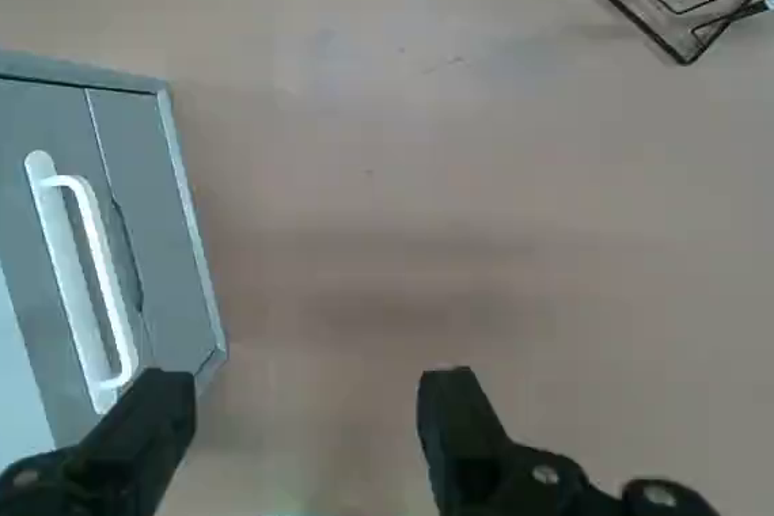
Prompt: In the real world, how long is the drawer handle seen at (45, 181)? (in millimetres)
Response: 165 millimetres

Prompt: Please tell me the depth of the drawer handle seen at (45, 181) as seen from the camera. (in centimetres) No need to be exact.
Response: 37 centimetres

